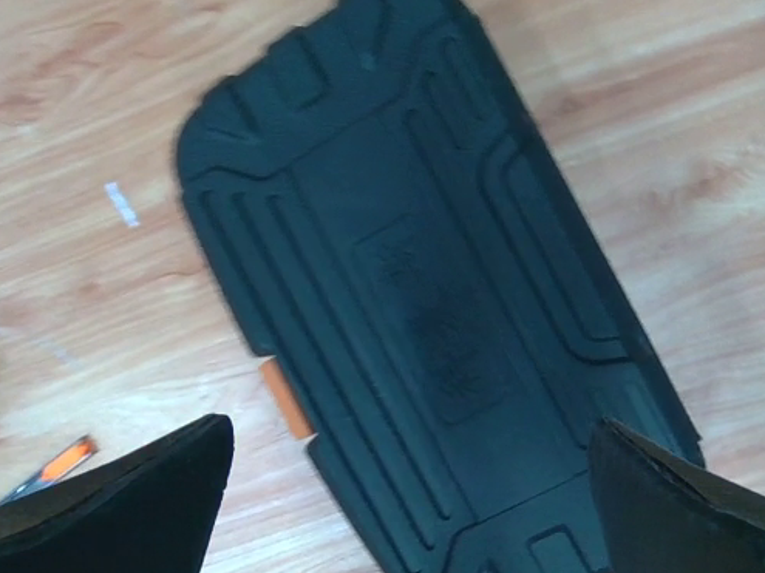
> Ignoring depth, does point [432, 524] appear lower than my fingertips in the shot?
yes
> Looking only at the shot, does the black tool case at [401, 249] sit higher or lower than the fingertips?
higher
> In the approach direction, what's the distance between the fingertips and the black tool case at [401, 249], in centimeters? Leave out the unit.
9.6
